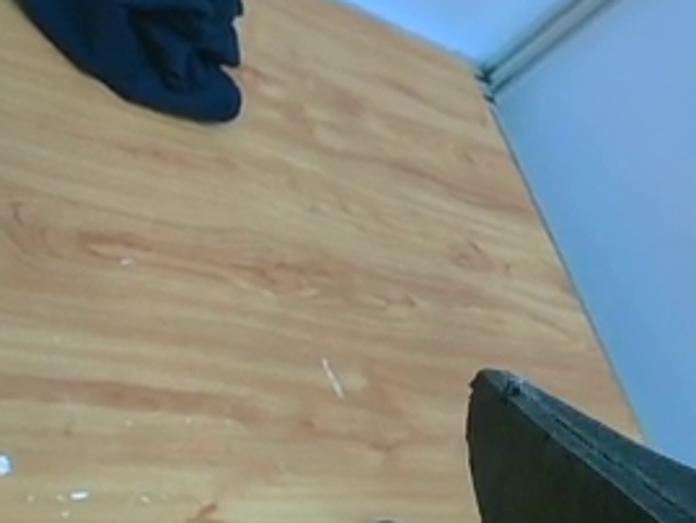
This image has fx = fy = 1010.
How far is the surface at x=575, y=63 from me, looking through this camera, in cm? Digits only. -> 112.7
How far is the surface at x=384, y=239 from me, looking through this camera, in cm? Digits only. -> 77.7
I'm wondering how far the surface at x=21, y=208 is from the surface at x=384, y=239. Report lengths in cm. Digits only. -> 32.2
